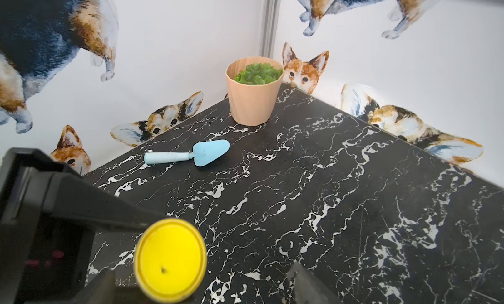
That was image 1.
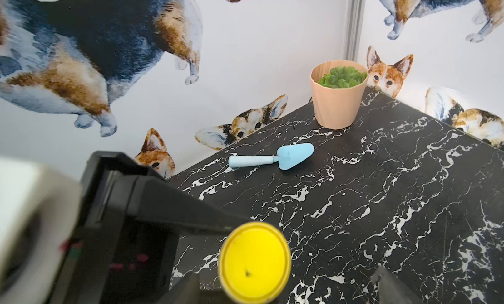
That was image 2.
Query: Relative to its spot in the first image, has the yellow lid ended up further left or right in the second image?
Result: right
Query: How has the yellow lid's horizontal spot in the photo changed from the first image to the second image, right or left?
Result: right
